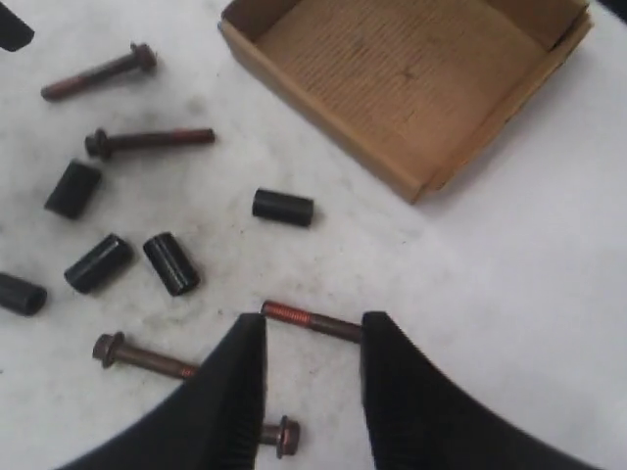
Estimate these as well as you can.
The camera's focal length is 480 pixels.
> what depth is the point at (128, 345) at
around 26.1 centimetres
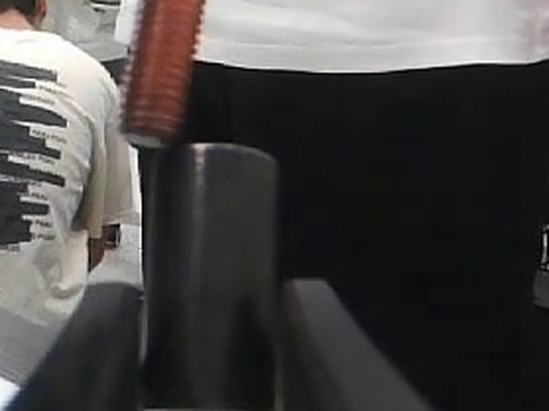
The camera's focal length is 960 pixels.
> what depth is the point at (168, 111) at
around 13.6 centimetres
